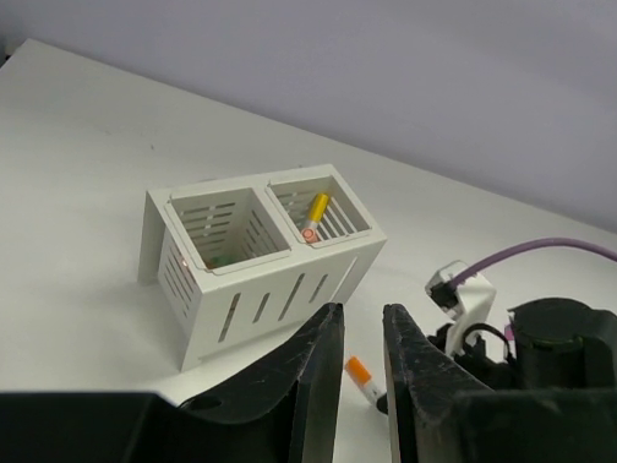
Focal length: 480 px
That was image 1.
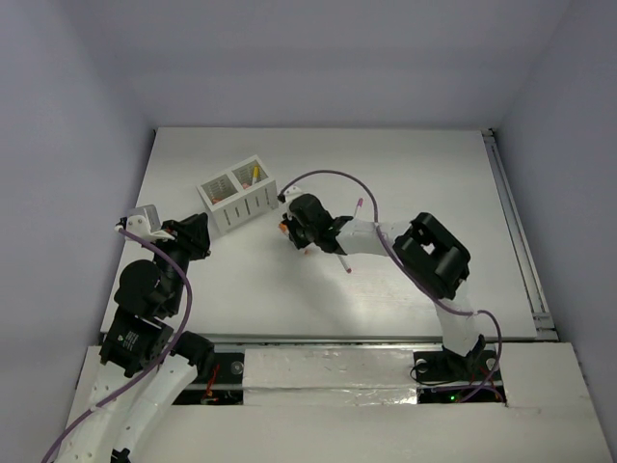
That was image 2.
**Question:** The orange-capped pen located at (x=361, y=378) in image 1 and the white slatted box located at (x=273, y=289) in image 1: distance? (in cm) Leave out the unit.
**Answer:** 15.3

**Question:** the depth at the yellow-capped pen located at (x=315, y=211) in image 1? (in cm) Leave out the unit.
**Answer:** 49.5

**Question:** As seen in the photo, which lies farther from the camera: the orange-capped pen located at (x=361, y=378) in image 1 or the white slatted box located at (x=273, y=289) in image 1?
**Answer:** orange-capped pen

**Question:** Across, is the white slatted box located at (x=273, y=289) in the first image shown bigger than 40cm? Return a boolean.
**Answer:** False

